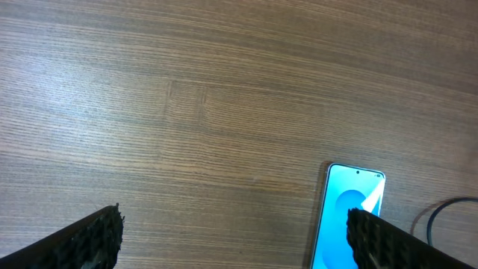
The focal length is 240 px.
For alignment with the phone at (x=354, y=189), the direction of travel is right.
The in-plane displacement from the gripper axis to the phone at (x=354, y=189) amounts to 0.132 m right and 0.104 m down.
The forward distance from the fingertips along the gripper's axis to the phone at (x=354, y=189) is 0.150 m.
